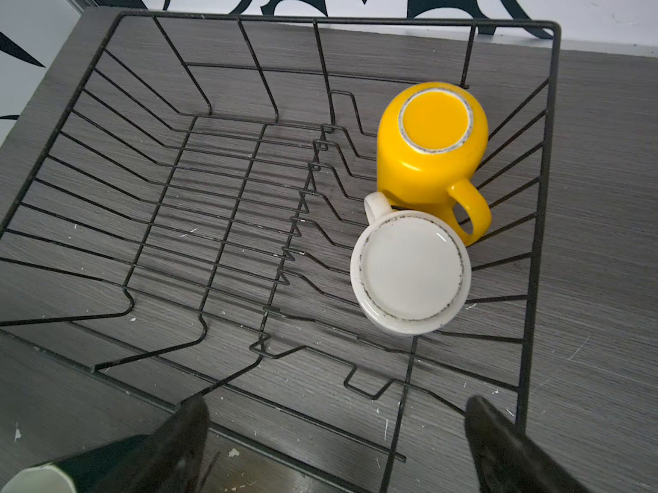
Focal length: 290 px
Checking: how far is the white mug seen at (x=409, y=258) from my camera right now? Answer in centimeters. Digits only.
19.8

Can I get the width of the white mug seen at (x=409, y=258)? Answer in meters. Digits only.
0.081

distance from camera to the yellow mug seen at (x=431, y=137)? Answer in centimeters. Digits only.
20.2

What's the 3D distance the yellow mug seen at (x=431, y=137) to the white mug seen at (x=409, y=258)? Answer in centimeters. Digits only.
8.2

